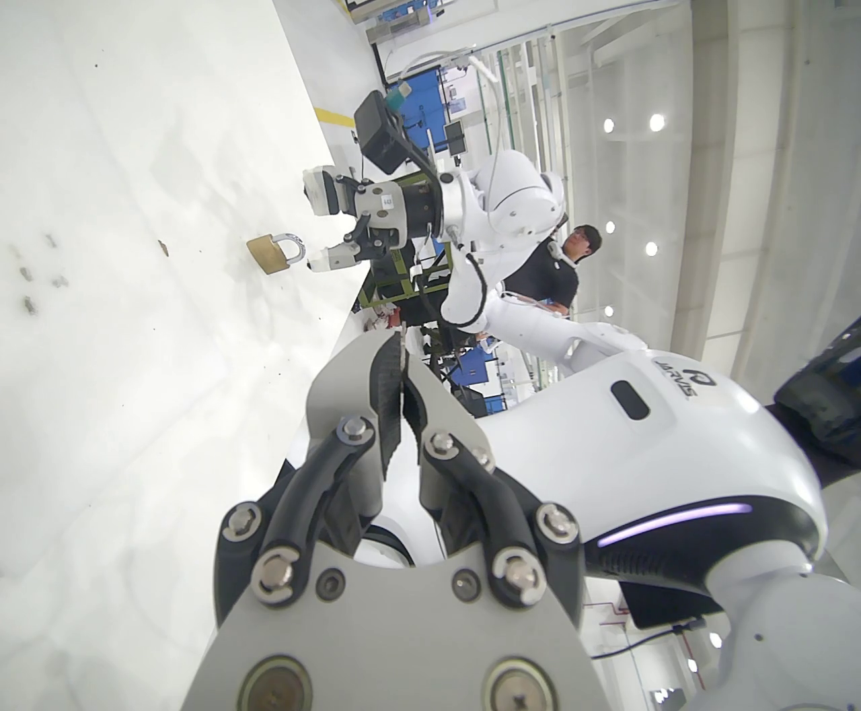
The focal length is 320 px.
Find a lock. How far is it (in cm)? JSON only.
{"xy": [267, 252], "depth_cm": 38.2}
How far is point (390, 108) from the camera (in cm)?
26.7
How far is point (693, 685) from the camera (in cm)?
294.1
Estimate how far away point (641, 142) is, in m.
3.957
